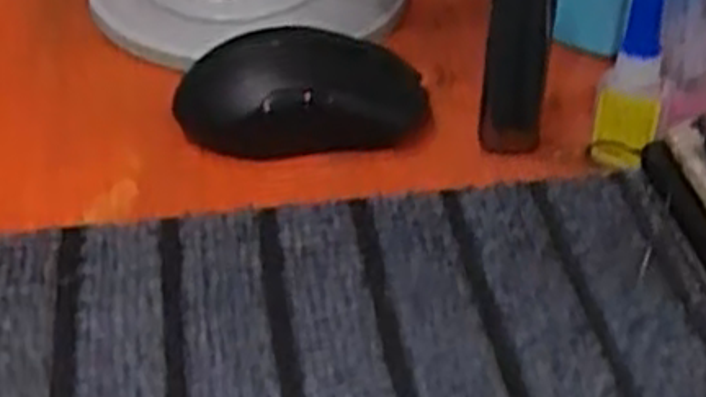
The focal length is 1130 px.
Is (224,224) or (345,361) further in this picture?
(224,224)

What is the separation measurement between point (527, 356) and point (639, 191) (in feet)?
0.36

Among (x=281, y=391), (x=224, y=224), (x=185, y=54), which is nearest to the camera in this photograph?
(x=281, y=391)

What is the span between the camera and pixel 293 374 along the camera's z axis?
37.2cm

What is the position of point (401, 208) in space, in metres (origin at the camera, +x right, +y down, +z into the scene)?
(0.019, 0.004, 0.444)

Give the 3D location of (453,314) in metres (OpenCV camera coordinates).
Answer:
(0.035, 0.040, 0.391)

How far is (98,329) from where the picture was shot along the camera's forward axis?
0.39 metres

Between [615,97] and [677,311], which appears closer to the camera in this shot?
[677,311]

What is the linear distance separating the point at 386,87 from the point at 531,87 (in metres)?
0.06

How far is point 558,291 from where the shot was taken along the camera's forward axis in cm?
40.5

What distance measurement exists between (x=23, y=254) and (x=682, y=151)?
0.25 meters

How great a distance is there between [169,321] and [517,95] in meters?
0.18

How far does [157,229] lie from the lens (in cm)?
43.4

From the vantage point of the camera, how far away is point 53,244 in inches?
16.66

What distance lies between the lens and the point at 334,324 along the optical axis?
0.39m

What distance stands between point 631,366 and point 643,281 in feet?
0.14

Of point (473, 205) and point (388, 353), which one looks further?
point (473, 205)

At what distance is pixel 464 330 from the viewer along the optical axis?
1.265ft

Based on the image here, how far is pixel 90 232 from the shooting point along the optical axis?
0.43 metres

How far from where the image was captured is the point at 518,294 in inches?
15.77

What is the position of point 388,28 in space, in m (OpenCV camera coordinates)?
(0.018, -0.087, 0.571)

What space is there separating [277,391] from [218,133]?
0.14 m

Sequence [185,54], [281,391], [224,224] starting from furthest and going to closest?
1. [185,54]
2. [224,224]
3. [281,391]
